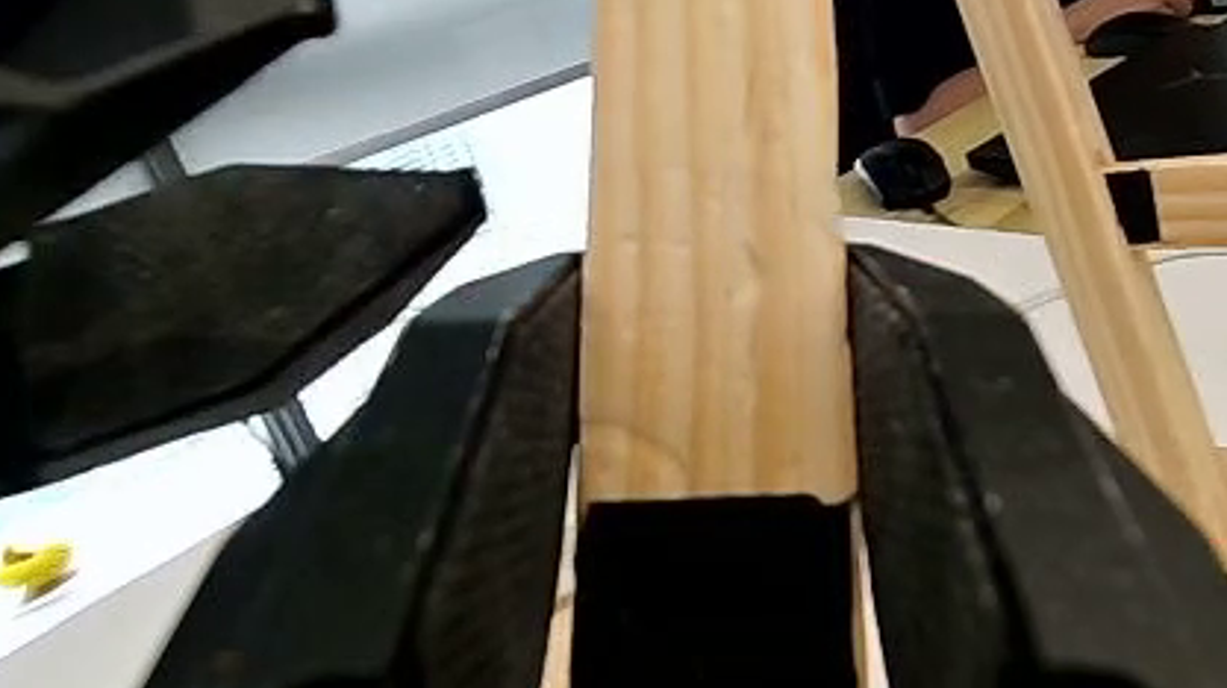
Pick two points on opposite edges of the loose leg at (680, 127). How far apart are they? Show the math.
Physical size ≈ 2.7 cm
Edge pixels: (593, 130), (834, 122)
Size in pixels = √((834 − 593)² + (130 − 122)²) = 241 px
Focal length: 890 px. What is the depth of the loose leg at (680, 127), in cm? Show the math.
Distance = focal length × physical size ÷ size in pixels = 890 × 2.7 ÷ 241 = 10.0 cm
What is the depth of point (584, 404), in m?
0.093
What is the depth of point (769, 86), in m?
0.102
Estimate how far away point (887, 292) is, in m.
0.084
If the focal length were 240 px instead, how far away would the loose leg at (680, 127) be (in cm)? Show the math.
Distance = focal length × physical size ÷ size in pixels = 240 × 2.7 ÷ 241 = 2.7 cm
